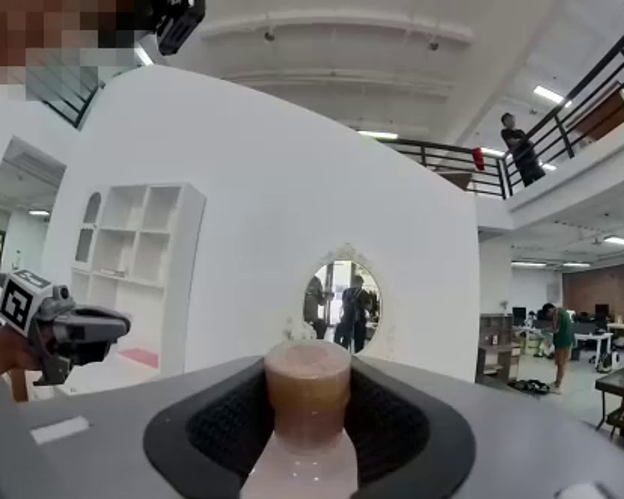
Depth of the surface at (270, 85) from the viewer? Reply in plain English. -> I'd estimate 16.0 feet.
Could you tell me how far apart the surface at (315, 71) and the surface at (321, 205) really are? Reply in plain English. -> About 16.4 feet.
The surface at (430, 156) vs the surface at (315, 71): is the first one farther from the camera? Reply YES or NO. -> NO
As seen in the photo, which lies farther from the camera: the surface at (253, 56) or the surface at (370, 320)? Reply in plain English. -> The surface at (253, 56) is deeper.
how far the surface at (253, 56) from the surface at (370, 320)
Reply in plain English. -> 19.1 feet or so.
